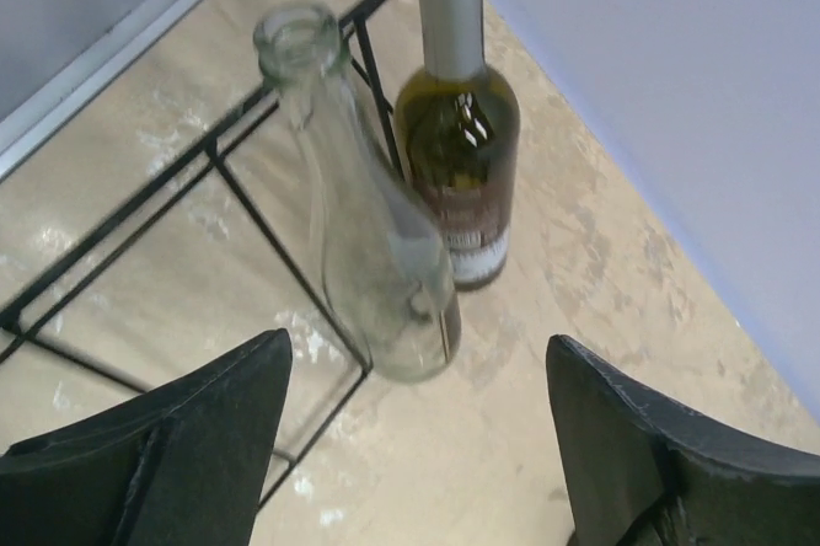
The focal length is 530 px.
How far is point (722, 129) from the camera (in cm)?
49.3
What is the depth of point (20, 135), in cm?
32.9
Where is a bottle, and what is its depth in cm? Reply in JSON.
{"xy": [457, 112], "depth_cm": 27.9}
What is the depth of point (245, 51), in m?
0.395
